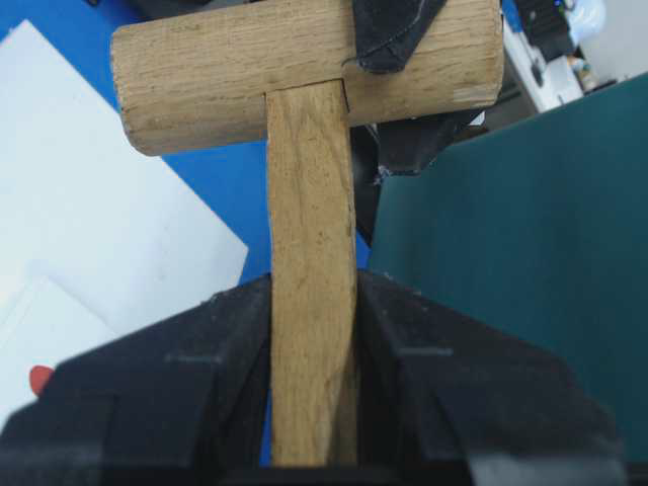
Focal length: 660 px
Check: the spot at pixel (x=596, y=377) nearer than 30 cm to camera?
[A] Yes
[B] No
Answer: B
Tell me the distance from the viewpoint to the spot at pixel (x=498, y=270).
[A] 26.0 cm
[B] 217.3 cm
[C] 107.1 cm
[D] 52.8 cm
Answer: D
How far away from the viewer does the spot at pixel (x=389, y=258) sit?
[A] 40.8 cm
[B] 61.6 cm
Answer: B
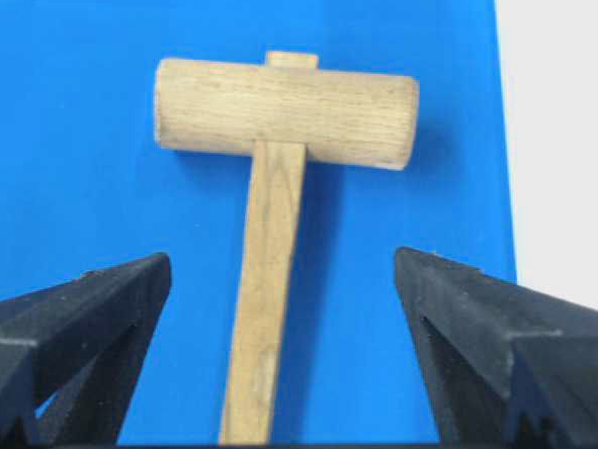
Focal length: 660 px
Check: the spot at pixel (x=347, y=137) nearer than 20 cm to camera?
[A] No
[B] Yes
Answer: A
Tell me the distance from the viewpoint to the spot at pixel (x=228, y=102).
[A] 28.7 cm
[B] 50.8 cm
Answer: A
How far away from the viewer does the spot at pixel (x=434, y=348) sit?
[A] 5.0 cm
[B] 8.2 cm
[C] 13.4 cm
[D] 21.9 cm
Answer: C
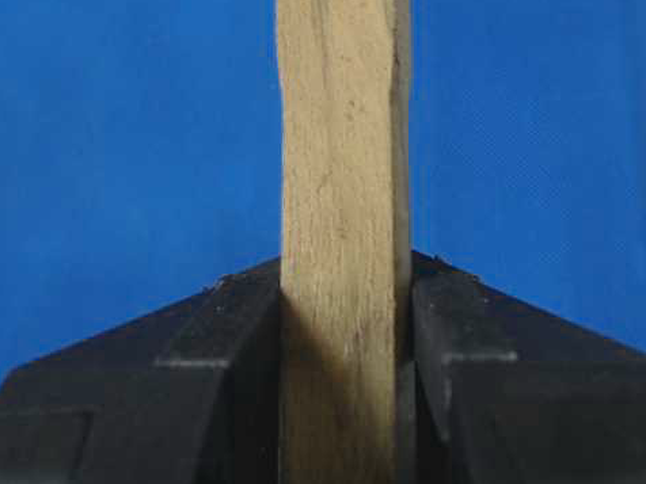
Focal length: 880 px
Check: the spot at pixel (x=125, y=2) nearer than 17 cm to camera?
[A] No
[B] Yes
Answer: A
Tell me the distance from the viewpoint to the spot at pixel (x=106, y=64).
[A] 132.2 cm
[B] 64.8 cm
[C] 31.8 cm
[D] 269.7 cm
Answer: C
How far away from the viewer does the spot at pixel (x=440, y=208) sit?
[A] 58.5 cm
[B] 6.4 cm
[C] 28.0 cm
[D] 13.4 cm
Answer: C
